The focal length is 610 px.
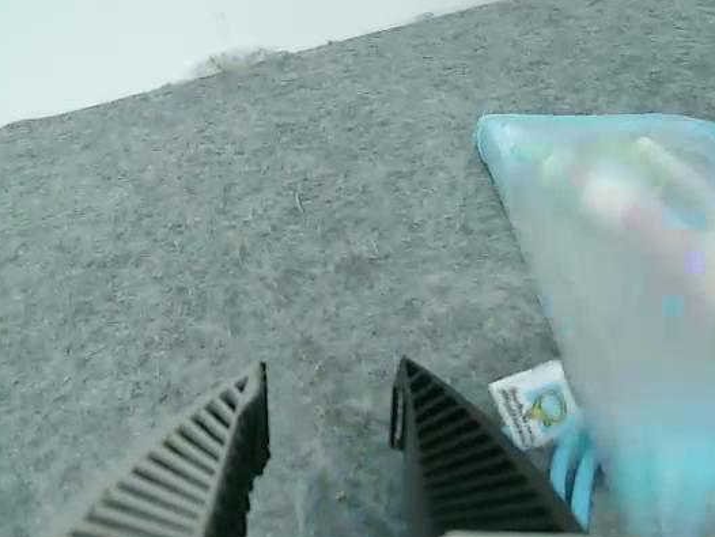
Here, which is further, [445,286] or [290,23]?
[290,23]

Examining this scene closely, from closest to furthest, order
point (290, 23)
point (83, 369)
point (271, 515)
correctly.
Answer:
point (271, 515) < point (83, 369) < point (290, 23)

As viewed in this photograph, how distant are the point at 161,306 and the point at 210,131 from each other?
0.128m

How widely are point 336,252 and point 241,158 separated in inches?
3.77

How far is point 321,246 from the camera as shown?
0.280 m

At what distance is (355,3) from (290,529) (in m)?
0.338

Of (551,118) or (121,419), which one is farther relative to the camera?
(551,118)

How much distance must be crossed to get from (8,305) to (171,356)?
0.091 m

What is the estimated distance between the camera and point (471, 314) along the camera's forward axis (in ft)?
0.795

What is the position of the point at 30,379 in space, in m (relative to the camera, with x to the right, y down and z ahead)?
(-0.135, 0.046, 0.250)

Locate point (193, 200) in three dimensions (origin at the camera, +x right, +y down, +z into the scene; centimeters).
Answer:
(-8.4, -3.5, 31.3)

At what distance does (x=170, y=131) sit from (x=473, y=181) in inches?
7.07

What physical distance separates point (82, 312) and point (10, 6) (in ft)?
0.681

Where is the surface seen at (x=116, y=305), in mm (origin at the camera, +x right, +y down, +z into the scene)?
(-108, 16, 271)

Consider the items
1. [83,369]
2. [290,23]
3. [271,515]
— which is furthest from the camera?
[290,23]

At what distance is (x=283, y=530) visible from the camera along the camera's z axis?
199 millimetres

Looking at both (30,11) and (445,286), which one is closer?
(445,286)

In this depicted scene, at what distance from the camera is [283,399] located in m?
0.230

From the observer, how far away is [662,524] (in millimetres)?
186

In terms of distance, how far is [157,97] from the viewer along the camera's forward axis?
0.380 metres

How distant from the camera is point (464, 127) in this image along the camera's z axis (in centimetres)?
32.8

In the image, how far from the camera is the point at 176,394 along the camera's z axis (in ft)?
0.778

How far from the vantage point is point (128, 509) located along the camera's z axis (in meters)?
0.085
